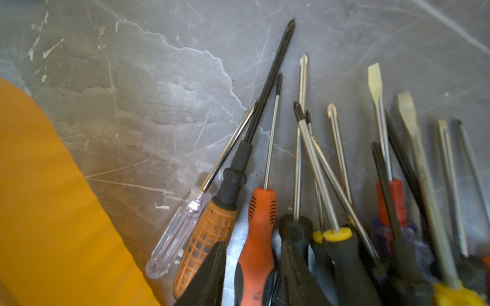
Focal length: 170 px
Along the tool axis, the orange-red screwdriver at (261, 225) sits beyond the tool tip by 1.3 cm.
